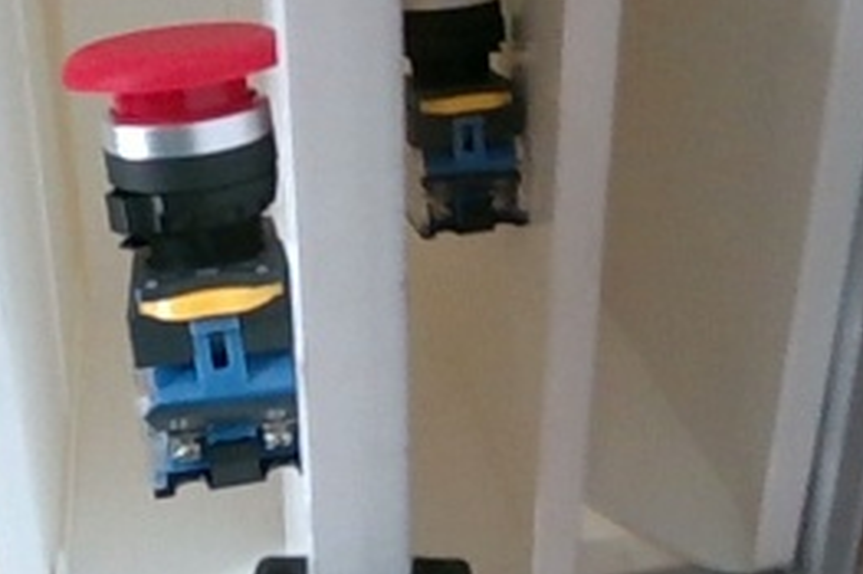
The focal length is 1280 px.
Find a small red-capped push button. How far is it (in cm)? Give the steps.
Position in the image: (172, 70)
Opposite edges: (63, 73), (254, 73)
Size in pixels = 254 - 63 = 191 px
True size ~ 3.3 cm
Depth = focal length * true size / size in pixels = 1280 * 3.3 / 191 = 22.1 cm
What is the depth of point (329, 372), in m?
0.143
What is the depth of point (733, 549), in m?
0.358
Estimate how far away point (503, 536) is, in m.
0.347
